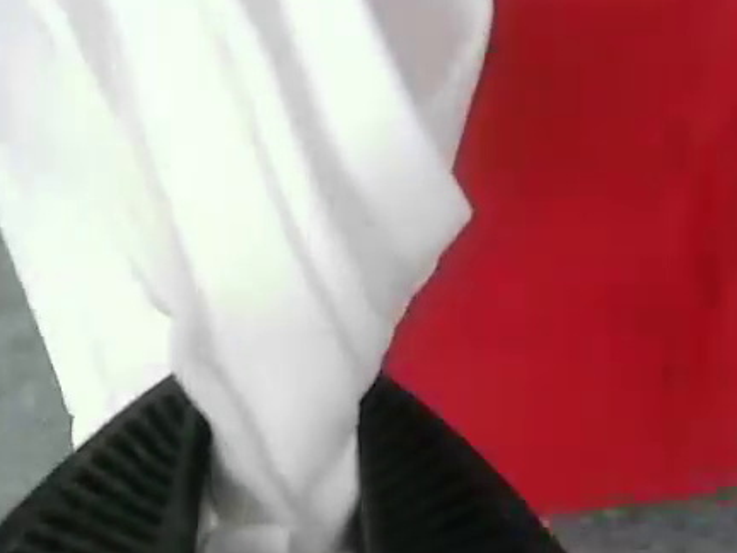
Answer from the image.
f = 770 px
Query: So how much further back is pixel <539, 287> than pixel <371, 519>, then in inches? Round it.
Result: 6 in.
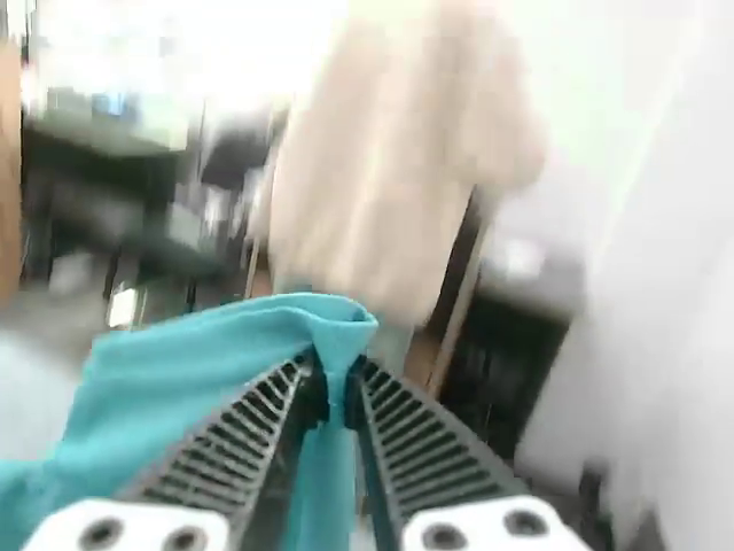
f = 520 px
Query: So how much further back is pixel <593, 370> than pixel <244, 507>, then in inches? Round it.
Result: 64 in.
